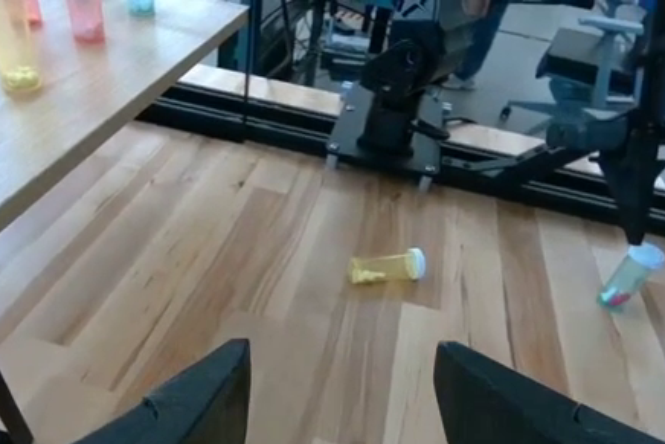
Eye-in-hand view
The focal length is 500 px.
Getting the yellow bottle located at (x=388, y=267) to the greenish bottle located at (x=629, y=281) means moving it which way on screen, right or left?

right

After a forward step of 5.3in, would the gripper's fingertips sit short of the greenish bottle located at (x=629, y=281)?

yes

